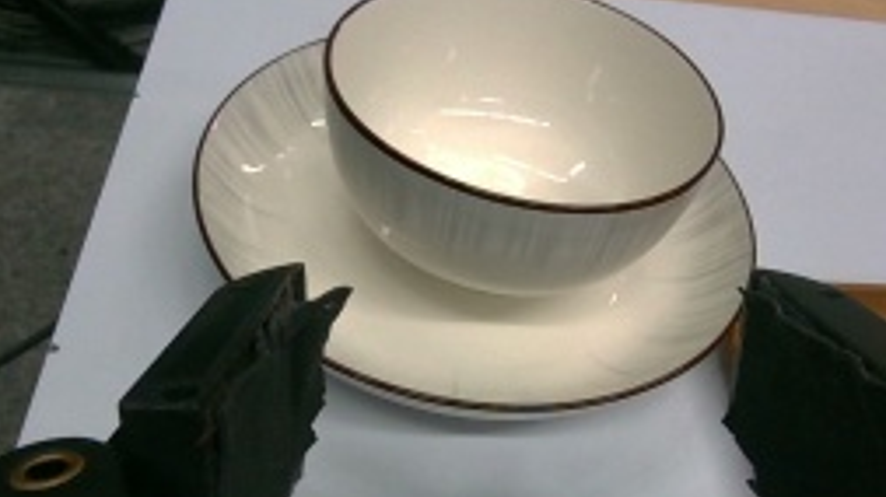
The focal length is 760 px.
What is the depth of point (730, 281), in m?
0.238
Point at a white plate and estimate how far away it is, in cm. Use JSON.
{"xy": [474, 355], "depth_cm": 23.0}
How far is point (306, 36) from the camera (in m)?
0.345
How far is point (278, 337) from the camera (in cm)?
8.7
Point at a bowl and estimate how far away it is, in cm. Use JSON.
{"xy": [523, 117], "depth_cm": 27.8}
